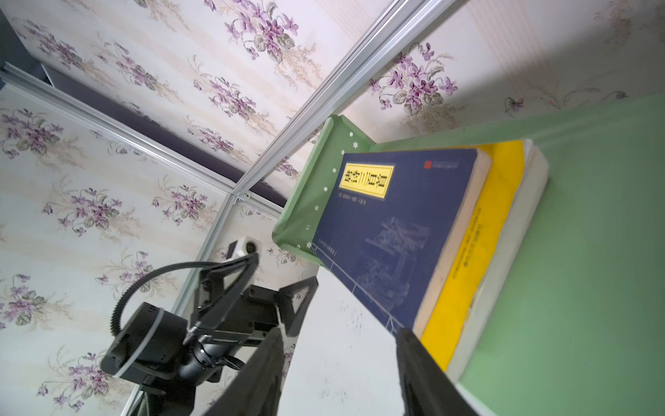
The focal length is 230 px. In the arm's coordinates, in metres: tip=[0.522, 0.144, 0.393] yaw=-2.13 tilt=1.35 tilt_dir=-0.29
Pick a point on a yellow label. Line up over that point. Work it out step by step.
Yellow label: at (365, 179)
Going straight down, the gripper lands at: (471, 378)
Offset right in the picture ≈ -0.027 m
Offset up in the picture ≈ 0.167 m
Picture right, in the arm's axes = (cos(yaw), sin(yaw)) = (cos(-2.13), sin(-2.13)) = (-0.531, -0.848)
Picture up, in the arm's axes = (-sin(yaw), cos(yaw)) = (0.848, -0.531)
Move = offset right · picture right + offset up · picture up = -0.027 · (-0.531, -0.848) + 0.167 · (0.848, -0.531) = (0.156, -0.066) m
New position = tip + move = (0.522, 0.144) + (0.156, -0.066) = (0.678, 0.078) m
Distance to move = √(0.156² + (-0.066)²) = 0.169 m
Lined up before moving (within 0.02 m)? 0.169 ≥ 0.02, so no
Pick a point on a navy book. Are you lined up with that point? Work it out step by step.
Navy book: at (398, 211)
Going straight down, the gripper lands at: (471, 378)
Offset right in the picture ≈ 0.002 m
Offset up in the picture ≈ 0.105 m
Picture right, in the arm's axes = (cos(yaw), sin(yaw)) = (cos(-2.13), sin(-2.13)) = (-0.531, -0.848)
Picture up, in the arm's axes = (-sin(yaw), cos(yaw)) = (0.848, -0.531)
Move = offset right · picture right + offset up · picture up = 0.002 · (-0.531, -0.848) + 0.105 · (0.848, -0.531) = (0.088, -0.057) m
New position = tip + move = (0.522, 0.144) + (0.088, -0.057) = (0.610, 0.087) m
Distance to move = √(0.088² + (-0.057)²) = 0.105 m
Lined up (within 0.02 m)? 0.105 ≥ 0.02, so no
